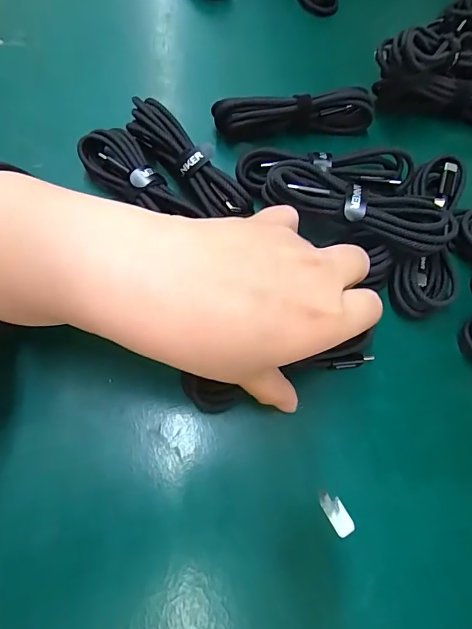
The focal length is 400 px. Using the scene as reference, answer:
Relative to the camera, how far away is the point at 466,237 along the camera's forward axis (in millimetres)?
261

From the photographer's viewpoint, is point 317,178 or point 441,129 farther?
point 441,129

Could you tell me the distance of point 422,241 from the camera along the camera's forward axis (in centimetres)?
23.2

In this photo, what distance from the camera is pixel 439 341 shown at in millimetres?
250

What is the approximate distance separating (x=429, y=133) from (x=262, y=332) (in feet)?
0.89

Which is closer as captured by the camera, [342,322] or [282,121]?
[342,322]

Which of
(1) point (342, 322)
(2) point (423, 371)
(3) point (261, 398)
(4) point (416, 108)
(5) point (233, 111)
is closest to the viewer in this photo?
(1) point (342, 322)

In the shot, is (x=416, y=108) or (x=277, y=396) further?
(x=416, y=108)

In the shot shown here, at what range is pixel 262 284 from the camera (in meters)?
0.15

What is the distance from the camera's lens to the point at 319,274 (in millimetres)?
165

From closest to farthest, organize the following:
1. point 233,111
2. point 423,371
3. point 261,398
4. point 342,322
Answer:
point 342,322, point 261,398, point 423,371, point 233,111

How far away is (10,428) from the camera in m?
0.21

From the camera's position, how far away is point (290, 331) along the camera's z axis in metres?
0.16

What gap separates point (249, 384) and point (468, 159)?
0.994ft

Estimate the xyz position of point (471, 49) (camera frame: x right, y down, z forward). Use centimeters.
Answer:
(17.9, -20.2, 30.7)

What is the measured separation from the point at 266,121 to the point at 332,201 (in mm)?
87

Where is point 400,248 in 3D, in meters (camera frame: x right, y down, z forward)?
(0.100, -0.040, 0.244)

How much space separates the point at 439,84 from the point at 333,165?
11.1 centimetres

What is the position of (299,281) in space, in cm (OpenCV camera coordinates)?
(2.5, -1.3, 16.1)

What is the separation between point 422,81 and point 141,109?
0.659 feet

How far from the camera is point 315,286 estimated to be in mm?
163

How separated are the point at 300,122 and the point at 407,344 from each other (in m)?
0.17

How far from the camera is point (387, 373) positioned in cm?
23.7
